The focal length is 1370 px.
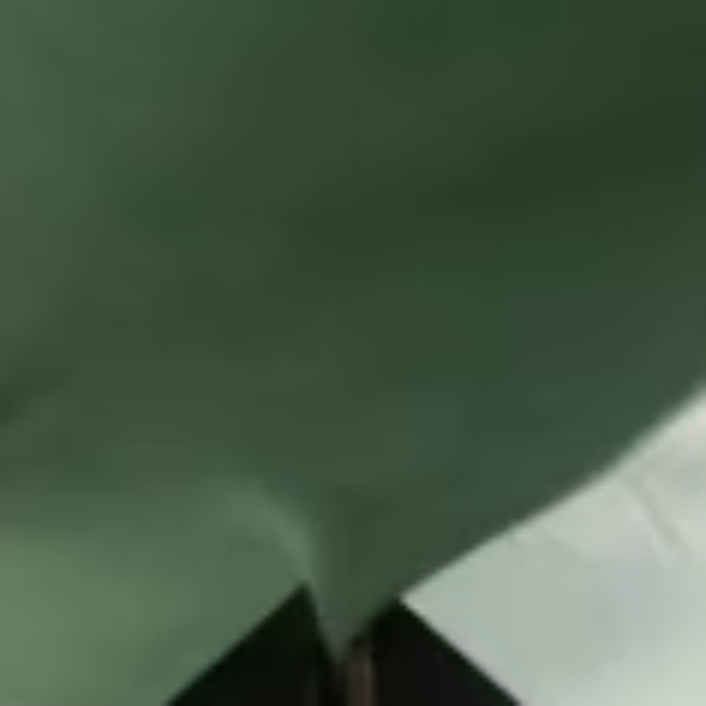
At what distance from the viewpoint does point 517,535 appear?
0.32 meters

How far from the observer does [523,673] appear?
12.85 inches

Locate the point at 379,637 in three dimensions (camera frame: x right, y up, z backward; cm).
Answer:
(0.3, -3.5, -17.0)

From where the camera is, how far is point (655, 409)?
28.3cm

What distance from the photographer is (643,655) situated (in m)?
0.30

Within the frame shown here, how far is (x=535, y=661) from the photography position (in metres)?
0.32

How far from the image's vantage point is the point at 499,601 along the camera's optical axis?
32.5cm

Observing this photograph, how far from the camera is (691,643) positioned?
11.57 inches

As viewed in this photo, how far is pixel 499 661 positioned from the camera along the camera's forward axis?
0.33 m

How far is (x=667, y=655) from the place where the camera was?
0.980 ft
